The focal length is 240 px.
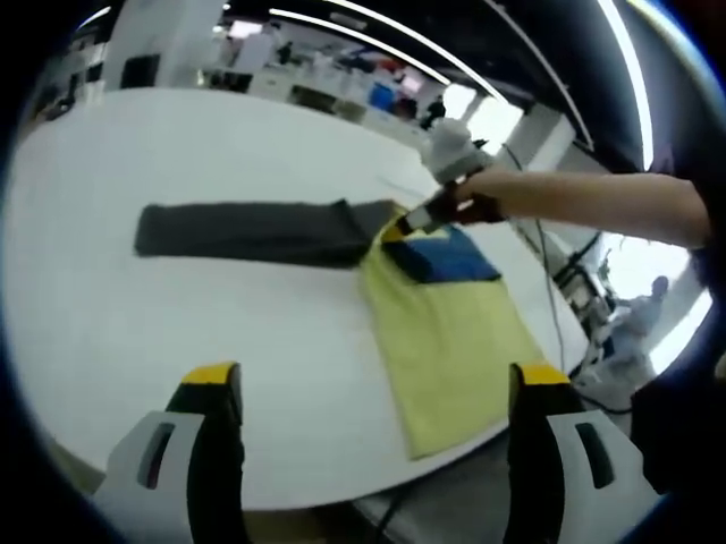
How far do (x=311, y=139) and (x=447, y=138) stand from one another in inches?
18.47

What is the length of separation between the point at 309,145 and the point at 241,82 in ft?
13.281

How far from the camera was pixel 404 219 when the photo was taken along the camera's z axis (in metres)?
0.316

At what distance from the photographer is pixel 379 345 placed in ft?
0.821

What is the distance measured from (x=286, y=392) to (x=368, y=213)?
1.064 feet

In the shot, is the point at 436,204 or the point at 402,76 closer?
the point at 436,204

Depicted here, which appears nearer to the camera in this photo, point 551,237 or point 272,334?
point 272,334

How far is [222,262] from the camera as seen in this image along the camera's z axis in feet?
0.735

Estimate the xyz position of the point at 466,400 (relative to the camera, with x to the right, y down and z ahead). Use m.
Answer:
(0.112, 0.162, 0.240)

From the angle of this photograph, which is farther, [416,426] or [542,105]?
[542,105]

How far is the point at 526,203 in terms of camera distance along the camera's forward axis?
0.231 m

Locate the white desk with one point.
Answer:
(136, 317)

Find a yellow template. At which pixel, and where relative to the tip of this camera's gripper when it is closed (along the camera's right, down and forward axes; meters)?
[449, 341], offset (0.104, 0.051, 0.174)

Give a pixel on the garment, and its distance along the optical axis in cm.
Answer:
(261, 230), 27.8 cm

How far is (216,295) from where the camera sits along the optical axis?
19.7 cm

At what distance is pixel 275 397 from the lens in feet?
0.537

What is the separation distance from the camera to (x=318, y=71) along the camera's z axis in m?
1.661

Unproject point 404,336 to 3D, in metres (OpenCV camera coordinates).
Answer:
(0.036, 0.082, 0.271)

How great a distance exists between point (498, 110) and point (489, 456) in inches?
247.25

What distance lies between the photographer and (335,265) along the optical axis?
0.302 m
